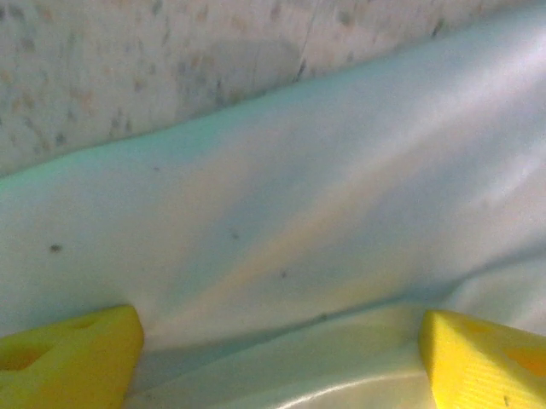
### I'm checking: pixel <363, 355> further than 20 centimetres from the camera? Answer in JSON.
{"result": false}

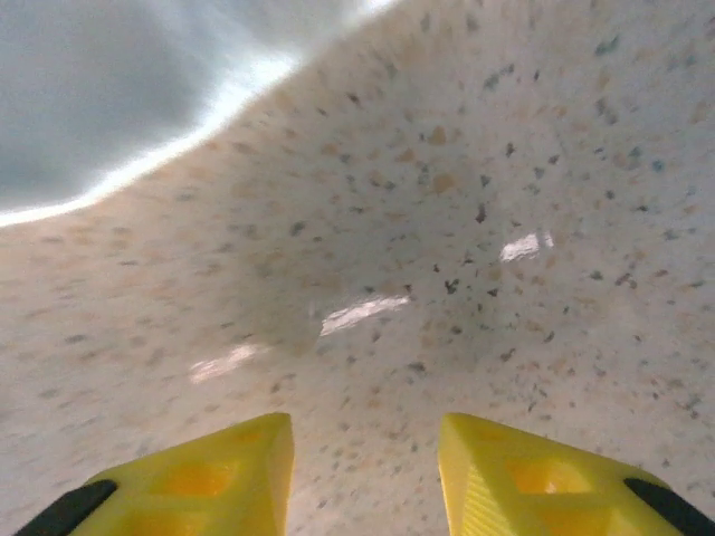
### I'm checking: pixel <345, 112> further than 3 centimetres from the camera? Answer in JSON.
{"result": true}

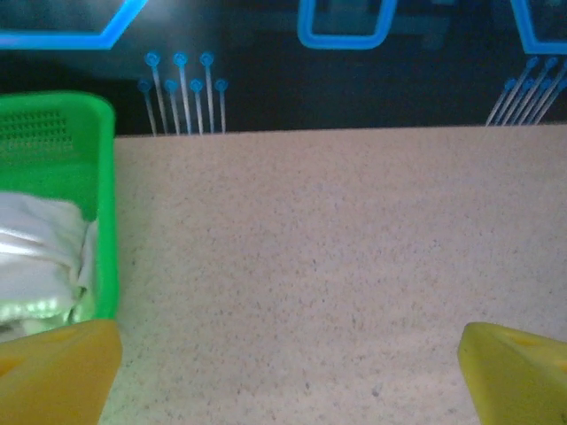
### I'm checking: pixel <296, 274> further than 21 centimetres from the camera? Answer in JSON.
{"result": true}

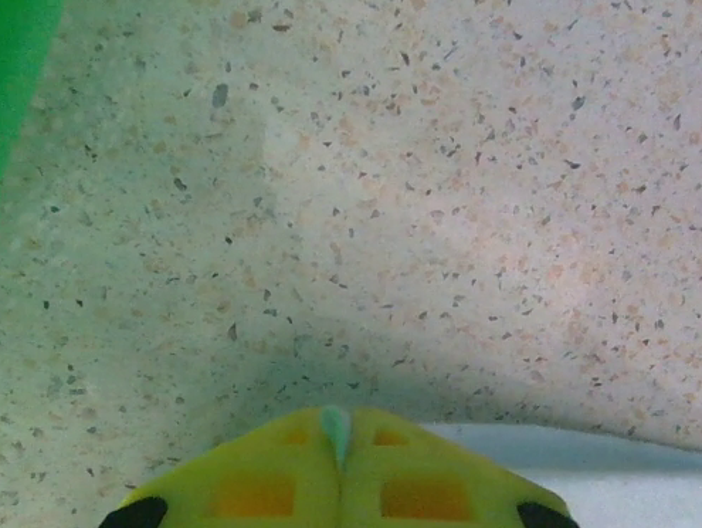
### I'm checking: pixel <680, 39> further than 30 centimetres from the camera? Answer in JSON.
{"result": false}

